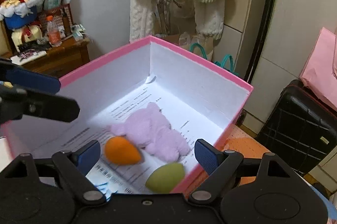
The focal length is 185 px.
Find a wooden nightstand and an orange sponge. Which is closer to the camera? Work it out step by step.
Wooden nightstand: at (56, 56), depth: about 86.1 cm
Orange sponge: at (121, 151), depth: about 24.4 cm
Comparison: 24.4 < 86.1
Answer: orange sponge
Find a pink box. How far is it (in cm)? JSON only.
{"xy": [110, 56], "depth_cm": 27.9}
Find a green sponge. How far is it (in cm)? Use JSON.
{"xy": [165, 177], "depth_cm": 21.6}
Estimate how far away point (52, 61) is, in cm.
86.6
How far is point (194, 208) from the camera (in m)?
0.052
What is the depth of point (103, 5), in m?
1.174
